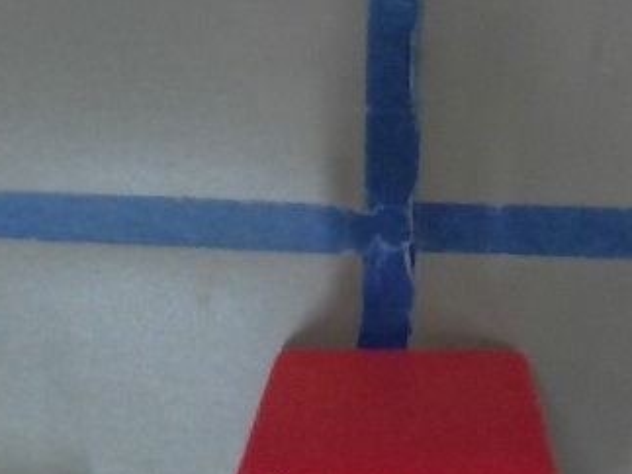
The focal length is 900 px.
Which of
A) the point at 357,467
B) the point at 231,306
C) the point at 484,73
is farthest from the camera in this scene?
the point at 231,306

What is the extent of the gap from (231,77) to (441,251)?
0.165 feet

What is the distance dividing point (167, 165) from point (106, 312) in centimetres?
3.4

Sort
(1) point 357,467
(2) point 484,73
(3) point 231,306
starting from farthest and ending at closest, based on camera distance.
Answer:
(3) point 231,306 → (2) point 484,73 → (1) point 357,467

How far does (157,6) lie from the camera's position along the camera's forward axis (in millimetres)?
162

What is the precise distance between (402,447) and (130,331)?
0.068 m

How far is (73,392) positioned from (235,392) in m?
0.035

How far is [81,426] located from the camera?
19.3cm

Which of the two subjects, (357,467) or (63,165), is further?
(63,165)

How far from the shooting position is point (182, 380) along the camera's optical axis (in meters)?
0.186

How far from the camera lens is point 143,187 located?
0.174 meters

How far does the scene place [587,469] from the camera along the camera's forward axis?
180mm

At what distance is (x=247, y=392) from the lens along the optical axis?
0.185 metres

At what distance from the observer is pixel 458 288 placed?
171 millimetres

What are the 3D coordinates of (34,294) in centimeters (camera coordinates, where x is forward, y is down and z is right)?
(18.4, 1.2, -5.7)

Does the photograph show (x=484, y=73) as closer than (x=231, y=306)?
Yes

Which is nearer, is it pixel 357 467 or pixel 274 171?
pixel 357 467

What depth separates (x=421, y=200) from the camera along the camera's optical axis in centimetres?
16.7

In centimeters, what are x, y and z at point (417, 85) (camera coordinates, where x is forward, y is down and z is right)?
(16.0, -2.7, 1.8)

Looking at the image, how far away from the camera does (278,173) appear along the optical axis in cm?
16.9

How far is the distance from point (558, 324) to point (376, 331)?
0.114ft

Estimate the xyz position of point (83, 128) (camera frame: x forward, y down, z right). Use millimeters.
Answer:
(171, -20, -44)
